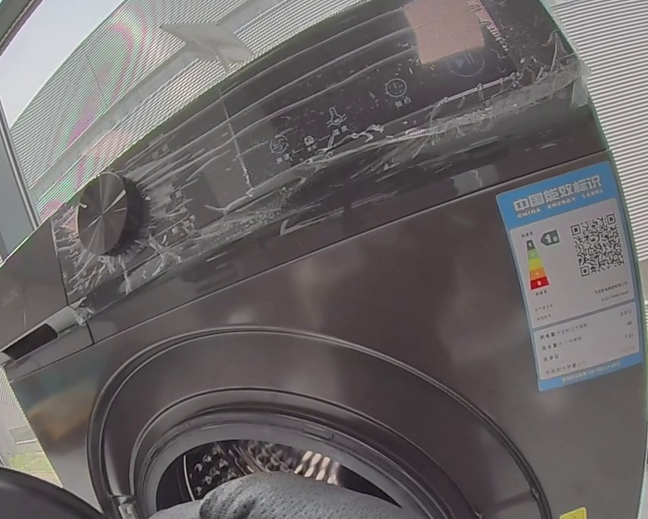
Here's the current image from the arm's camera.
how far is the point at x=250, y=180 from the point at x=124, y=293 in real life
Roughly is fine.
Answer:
13 cm.
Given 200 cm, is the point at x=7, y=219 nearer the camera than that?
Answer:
Yes.
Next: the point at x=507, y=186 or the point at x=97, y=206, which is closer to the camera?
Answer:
The point at x=507, y=186.
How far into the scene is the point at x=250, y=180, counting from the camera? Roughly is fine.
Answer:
21 cm.
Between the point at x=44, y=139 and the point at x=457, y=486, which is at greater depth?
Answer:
The point at x=44, y=139.
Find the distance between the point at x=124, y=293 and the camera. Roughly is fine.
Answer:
25 cm.
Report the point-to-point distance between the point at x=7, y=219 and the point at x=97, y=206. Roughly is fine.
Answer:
124 cm.
